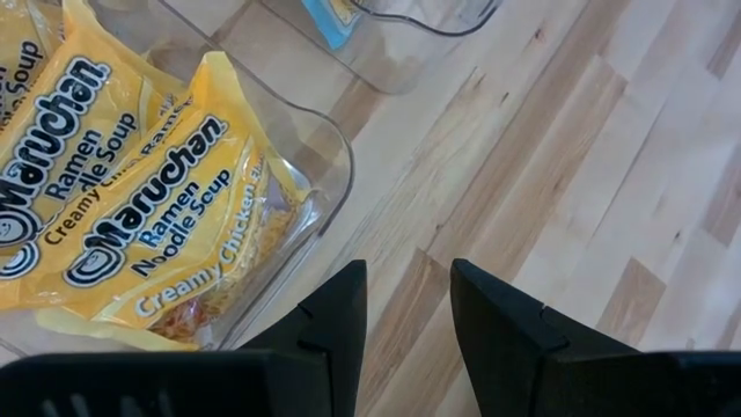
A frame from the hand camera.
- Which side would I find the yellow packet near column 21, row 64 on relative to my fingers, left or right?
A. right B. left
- B.
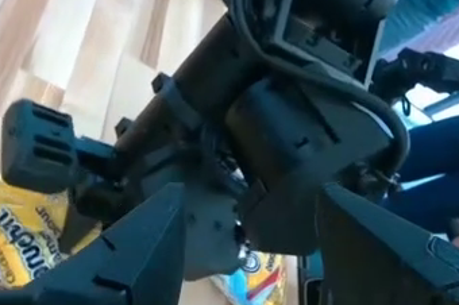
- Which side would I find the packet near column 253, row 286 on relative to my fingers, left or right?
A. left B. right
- B.
